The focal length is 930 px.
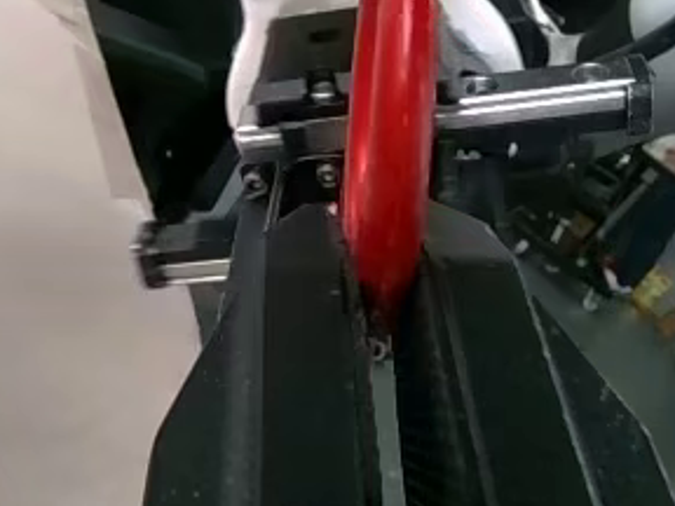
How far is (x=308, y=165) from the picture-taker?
0.17 m

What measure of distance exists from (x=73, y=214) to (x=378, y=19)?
11.87 inches

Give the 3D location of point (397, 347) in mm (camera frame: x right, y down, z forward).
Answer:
(5, 8, 78)

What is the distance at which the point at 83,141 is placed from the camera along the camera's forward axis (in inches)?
16.62

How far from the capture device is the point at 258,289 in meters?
0.07

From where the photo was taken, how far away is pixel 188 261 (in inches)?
7.58

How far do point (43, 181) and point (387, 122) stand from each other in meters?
0.31

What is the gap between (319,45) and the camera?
173 millimetres

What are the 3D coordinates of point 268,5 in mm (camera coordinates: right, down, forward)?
(-13, -48, 175)

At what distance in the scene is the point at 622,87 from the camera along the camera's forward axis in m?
0.15

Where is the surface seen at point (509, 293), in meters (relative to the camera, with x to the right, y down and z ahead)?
(0.014, 0.003, 0.075)

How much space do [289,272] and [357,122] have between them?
0.045 ft

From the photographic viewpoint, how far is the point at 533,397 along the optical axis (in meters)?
0.07

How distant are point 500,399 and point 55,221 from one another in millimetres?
305

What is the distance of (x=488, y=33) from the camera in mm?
179

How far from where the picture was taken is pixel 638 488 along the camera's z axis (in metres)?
0.07
